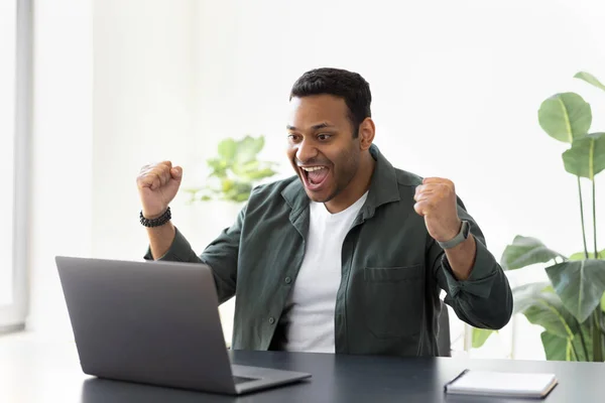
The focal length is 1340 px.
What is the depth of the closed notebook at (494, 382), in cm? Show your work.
Edges: (449, 381), (555, 386)
Physical size ≈ 19.3 cm
Size in the image = sqrt((555 - 449)^2 + (386 - 381)^2) = 106 px
Depth = focal length * physical size / size in the image = 1340 * 19.3 / 106 = 244.0 cm
